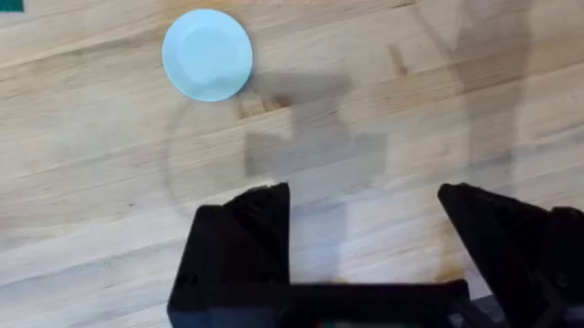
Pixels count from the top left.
Input: What is the distance between the camera and the light blue plate seen at (207, 54)? Tell me briefly.
Output: Roughly 43.1 cm from the viewpoint.
Input: What's the straight distance from the light blue plate seen at (207, 54) over to the point at (109, 147)? Tell me briefly.
Output: About 18.2 cm apart.
Input: How much distance lies between the point at (39, 164) and the point at (298, 273), point to point? Tell me briefly.
Output: That's roughly 38.6 cm.
Input: What's the distance to the point at (109, 147) from the camera position? Tell me briefly.
Output: It's 44.6 cm away.
Input: From this vantage point, how far off is the point at (477, 120)? Tell me briefly.
Output: 47.2 cm.
Input: How far is the point at (494, 104) from where the picture was taken? Tell me briefly.
Output: Roughly 47.0 cm from the viewpoint.
